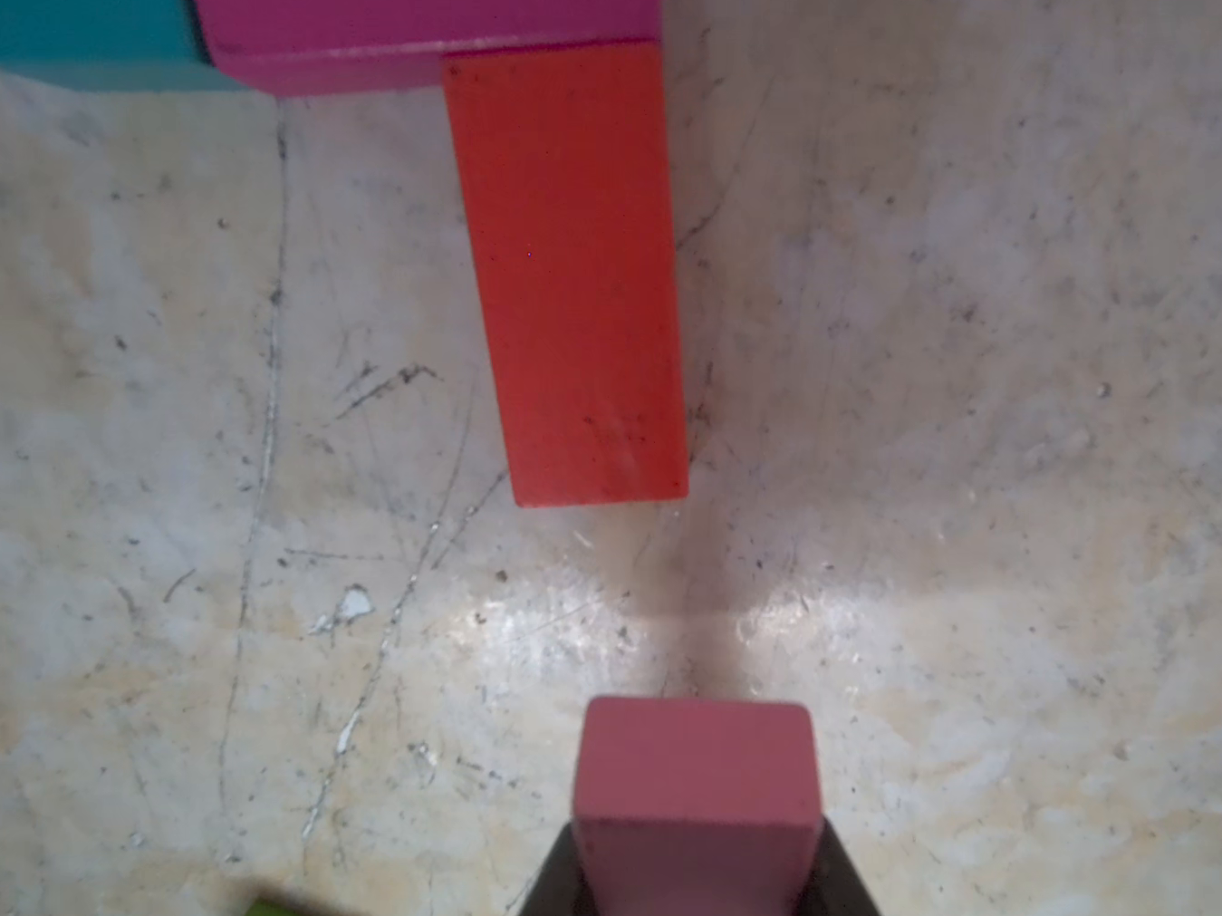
**Question:** need width of the red rectangle near [559, 116]
**Answer:** 3.1 cm

